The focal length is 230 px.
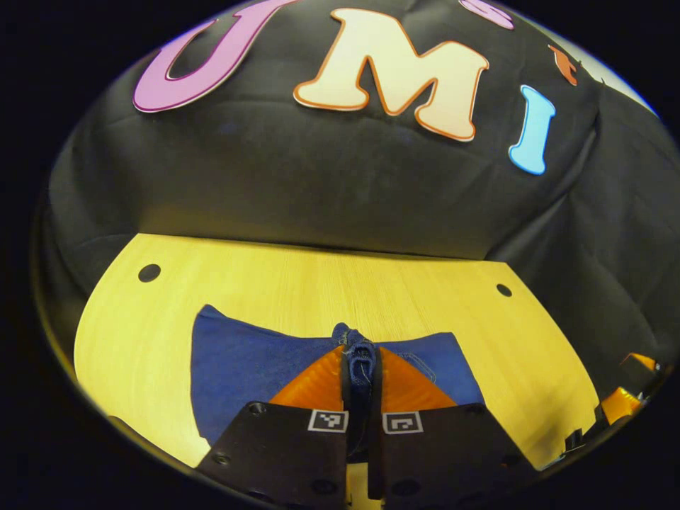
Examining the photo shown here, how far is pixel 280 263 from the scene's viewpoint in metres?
0.448

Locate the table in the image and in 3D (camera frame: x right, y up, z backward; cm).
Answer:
(312, 283), at (-5.3, -6.0, -41.8)

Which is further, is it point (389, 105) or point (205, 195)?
point (205, 195)

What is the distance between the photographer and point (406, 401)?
0.076m

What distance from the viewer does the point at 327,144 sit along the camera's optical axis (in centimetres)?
31.6

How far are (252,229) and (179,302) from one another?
219 mm

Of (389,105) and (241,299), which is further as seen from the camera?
(241,299)

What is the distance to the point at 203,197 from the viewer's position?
1.215 feet

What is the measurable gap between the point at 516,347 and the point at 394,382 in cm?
42.3

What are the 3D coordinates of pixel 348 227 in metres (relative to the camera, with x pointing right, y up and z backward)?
(0.016, 0.062, -0.447)

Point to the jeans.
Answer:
[255, 361]

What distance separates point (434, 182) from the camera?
14.52 inches

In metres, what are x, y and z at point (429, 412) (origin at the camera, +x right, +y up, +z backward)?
(0.031, -0.067, -0.060)

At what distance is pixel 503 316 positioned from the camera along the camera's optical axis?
1.286 ft

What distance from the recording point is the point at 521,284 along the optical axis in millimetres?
492

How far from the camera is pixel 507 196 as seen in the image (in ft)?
1.263

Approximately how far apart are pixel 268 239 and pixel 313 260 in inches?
4.32

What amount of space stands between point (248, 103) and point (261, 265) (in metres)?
0.336
